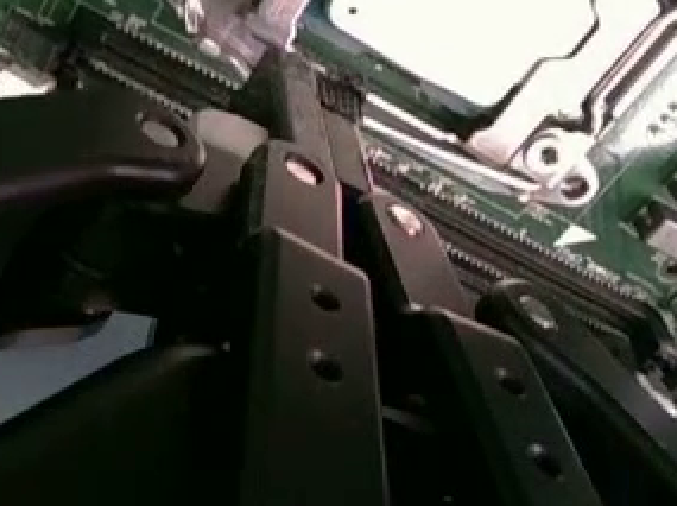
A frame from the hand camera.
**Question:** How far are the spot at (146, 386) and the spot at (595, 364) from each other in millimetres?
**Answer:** I get 58 millimetres.

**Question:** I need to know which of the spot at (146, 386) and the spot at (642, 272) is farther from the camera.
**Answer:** I think the spot at (642, 272).

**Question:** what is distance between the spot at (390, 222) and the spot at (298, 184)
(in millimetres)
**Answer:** approx 16 millimetres

